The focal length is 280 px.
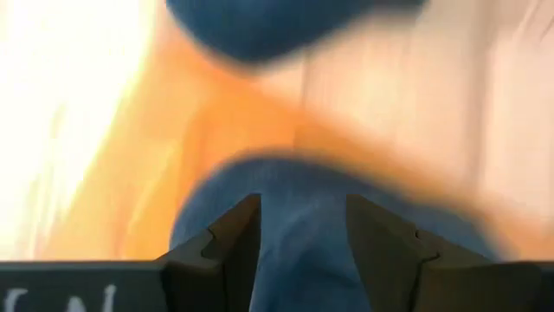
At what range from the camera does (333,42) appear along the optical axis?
226mm

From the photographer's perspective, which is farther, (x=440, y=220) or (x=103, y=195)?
(x=103, y=195)

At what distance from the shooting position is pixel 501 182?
203mm

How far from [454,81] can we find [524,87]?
0.158ft

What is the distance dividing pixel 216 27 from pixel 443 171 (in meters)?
0.198

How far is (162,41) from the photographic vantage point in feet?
0.813

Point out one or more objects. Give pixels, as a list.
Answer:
- hat (298, 187)

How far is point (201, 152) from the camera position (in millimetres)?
234

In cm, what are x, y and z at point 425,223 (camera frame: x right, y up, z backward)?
(10.9, -4.8, -20.8)

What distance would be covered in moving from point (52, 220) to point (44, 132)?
82mm

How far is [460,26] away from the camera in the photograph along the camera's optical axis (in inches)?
8.41

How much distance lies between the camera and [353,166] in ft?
0.713

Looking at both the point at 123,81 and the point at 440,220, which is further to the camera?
the point at 123,81

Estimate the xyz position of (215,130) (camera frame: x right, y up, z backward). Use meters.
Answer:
(-0.053, 0.023, -0.234)

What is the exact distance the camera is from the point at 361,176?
0.216 metres

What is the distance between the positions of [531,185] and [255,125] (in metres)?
0.209

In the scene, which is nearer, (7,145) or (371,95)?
(371,95)

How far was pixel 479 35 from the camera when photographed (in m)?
0.211
